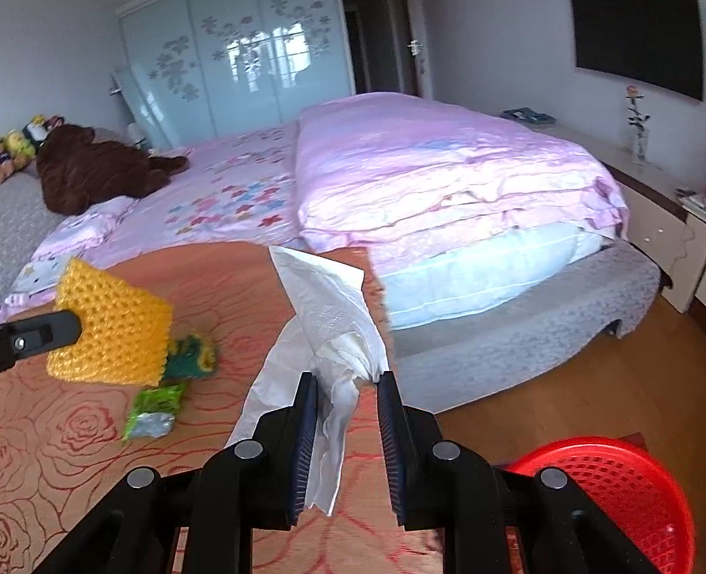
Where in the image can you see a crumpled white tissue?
[334,317]

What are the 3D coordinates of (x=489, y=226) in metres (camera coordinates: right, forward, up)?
(0.297, 0.726, 0.133)

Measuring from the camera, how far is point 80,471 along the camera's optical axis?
0.637 ft

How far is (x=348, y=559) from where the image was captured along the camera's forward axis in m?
0.153

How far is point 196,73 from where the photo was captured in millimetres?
2836

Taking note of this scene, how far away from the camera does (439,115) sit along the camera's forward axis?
3.934 ft

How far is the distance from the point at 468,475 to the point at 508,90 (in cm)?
310.2

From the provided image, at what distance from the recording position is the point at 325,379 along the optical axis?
0.355ft

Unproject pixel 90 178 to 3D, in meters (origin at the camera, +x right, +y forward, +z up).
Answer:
(-1.131, 1.171, 0.484)

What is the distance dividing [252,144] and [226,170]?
537 mm

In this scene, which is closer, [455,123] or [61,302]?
[61,302]

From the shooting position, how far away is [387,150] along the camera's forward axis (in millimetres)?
788

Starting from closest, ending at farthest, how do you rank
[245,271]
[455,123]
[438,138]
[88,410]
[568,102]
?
[88,410] < [245,271] < [438,138] < [455,123] < [568,102]

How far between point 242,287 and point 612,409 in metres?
0.997

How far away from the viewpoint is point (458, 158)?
73.0 centimetres

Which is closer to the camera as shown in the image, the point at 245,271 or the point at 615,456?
the point at 615,456

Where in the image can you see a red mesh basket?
[616,496]

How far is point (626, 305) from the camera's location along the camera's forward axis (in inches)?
32.29

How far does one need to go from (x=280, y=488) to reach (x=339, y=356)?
5.0 centimetres
